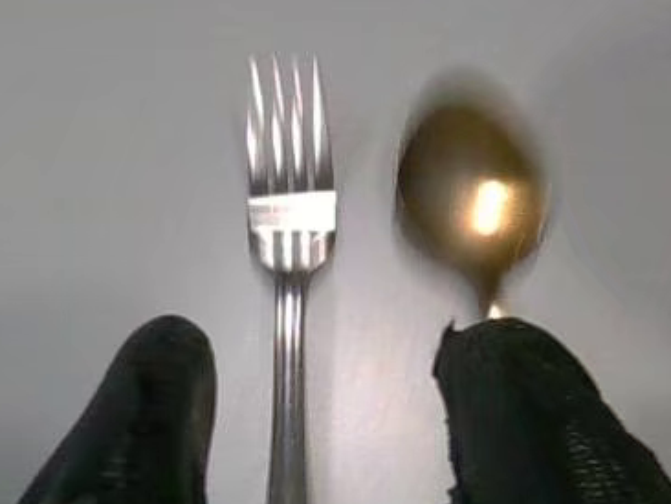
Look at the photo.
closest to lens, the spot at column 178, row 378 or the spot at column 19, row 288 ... the spot at column 178, row 378
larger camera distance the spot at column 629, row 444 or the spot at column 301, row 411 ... the spot at column 301, row 411
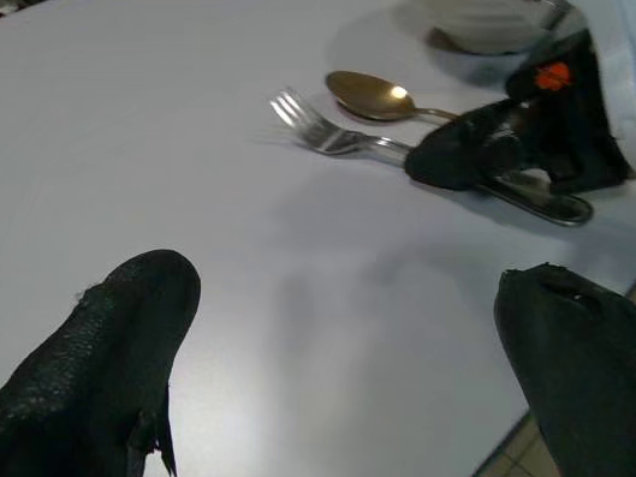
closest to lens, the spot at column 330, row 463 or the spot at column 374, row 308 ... the spot at column 330, row 463
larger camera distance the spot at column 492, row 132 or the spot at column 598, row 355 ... the spot at column 492, row 132
